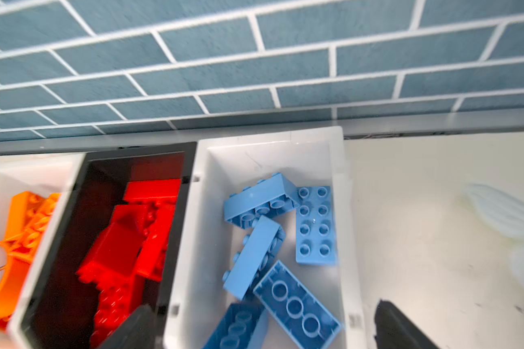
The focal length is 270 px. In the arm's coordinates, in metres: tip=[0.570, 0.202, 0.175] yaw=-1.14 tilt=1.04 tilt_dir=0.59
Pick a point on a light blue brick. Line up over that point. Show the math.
Light blue brick: pixel (262, 242)
Spot straight below the gripper: (303, 329)
Offset right in the picture ≈ -0.028 m
Offset up in the picture ≈ 0.059 m
Picture right, in the arm's axes = (cos(yaw), sin(yaw)) = (cos(-1.14), sin(-1.14)) = (0.418, -0.909)
Picture up, in the arm's axes = (-sin(yaw), cos(yaw)) = (0.909, 0.418)
Move = offset right · picture right + offset up · picture up = -0.028 · (0.418, -0.909) + 0.059 · (0.909, 0.418) = (0.042, 0.050) m
New position = tip + move = (0.570, 0.202) + (0.042, 0.050) = (0.612, 0.252) m
Length of the move = √(0.042² + 0.050²) = 0.065 m
Already lined up (within 0.02 m)? 0.065 ≥ 0.02, so no
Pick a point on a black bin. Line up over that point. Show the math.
Black bin: pixel (57, 324)
Spot straight below the gripper: (303, 329)
Offset right in the picture ≈ -0.197 m
Offset up in the picture ≈ 0.000 m
Picture right, in the arm's axes = (cos(yaw), sin(yaw)) = (cos(-1.14), sin(-1.14)) = (0.418, -0.909)
Picture up, in the arm's axes = (-sin(yaw), cos(yaw)) = (0.909, 0.418)
Move = offset right · picture right + offset up · picture up = -0.197 · (0.418, -0.909) + 0.000 · (0.909, 0.418) = (-0.082, 0.179) m
New position = tip + move = (0.570, 0.202) + (-0.082, 0.179) = (0.488, 0.381) m
Length of the move = √((-0.082)² + 0.179²) = 0.197 m
Already lined up (within 0.02 m)? 0.197 ≥ 0.02, so no
